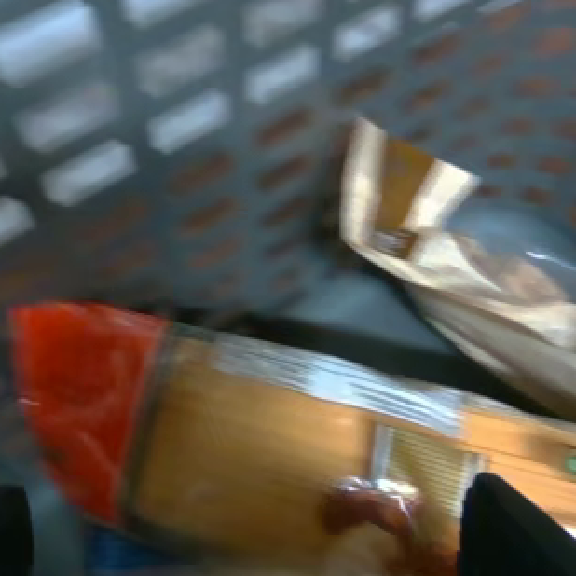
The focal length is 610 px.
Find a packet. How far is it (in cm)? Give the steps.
Pixel: (237, 446)
Edge pixels: (383, 570), (424, 385)
Size in the image = √((424 - 383)² + (570 - 385)²) = 189 px
Real size ≈ 5.7 cm
Distance = focal length × real size / size in the image = 610 × 5.7 / 189 = 18.4 cm
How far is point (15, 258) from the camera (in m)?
0.181
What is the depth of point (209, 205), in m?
0.222
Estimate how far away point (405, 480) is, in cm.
17.3
